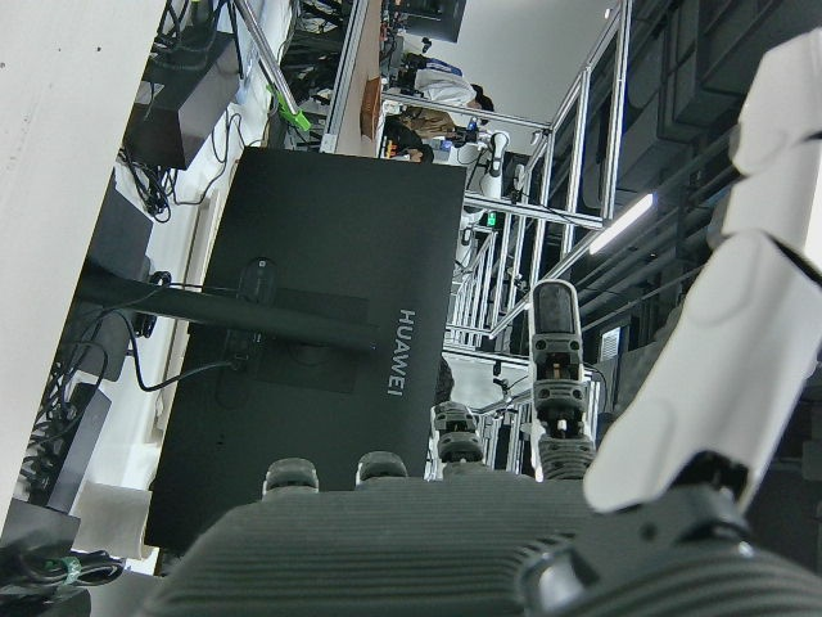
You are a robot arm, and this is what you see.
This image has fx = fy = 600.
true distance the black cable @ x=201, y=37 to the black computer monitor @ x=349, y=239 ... 0.32 m.
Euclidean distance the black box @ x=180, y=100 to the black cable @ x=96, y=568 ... 0.51 m.
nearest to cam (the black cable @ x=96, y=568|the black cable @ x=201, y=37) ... The black cable @ x=96, y=568.
